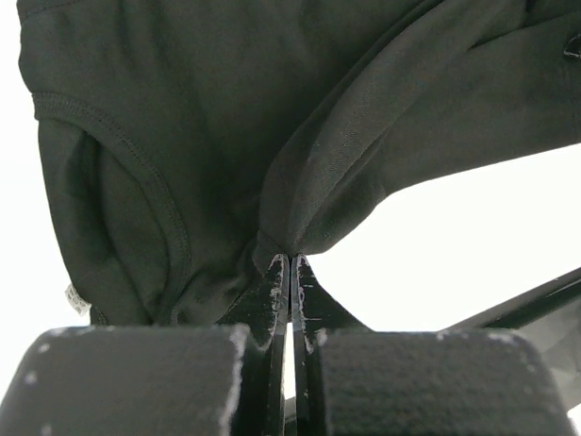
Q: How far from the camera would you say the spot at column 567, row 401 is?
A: 38.5 cm.
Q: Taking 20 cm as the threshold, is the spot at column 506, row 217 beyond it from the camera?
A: Yes.
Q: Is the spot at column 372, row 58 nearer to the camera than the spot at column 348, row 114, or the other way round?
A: The spot at column 348, row 114.
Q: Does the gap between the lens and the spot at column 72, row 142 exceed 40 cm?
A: No.
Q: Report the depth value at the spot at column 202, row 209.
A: 25.0 cm.
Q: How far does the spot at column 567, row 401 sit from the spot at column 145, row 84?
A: 50.1 cm.
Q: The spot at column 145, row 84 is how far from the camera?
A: 23.1 cm.
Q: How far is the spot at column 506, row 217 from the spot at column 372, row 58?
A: 19.5 cm.
